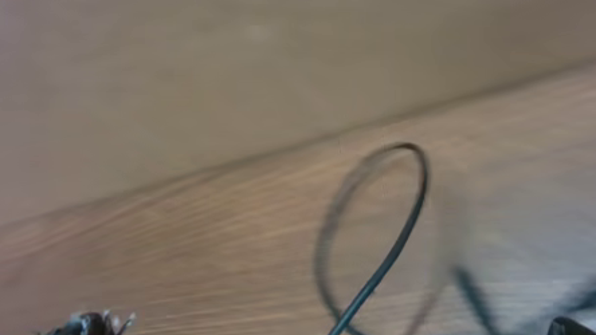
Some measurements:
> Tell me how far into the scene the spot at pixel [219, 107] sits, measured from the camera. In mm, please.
around 332 millimetres
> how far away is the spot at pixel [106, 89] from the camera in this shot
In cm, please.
around 32.5 centimetres
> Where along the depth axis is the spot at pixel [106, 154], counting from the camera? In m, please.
around 0.398 metres
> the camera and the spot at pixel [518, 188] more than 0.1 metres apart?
yep
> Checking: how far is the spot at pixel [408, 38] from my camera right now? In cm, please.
around 26.1 centimetres
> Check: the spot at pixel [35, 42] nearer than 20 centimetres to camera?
nope
